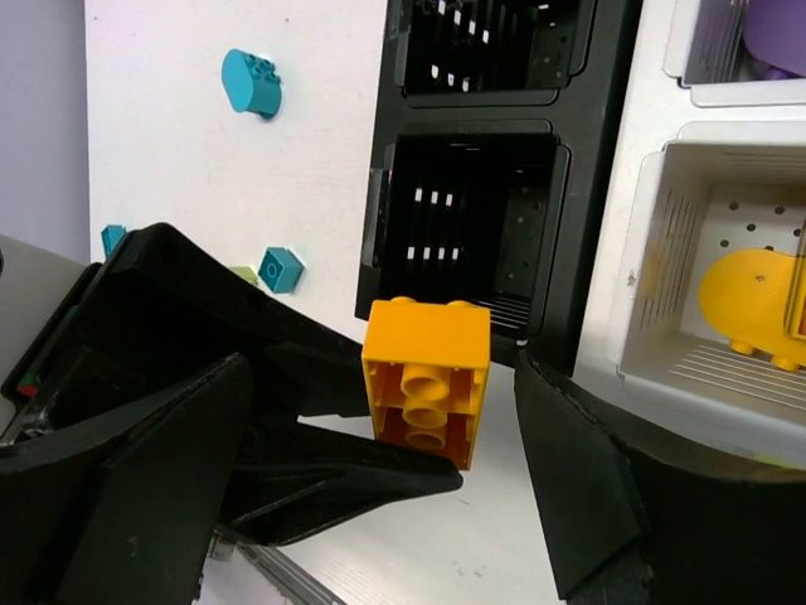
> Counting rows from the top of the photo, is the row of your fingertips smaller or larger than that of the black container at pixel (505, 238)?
larger
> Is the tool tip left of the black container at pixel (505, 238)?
yes
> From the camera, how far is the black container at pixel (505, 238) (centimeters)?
30.3
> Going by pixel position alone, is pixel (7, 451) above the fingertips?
no
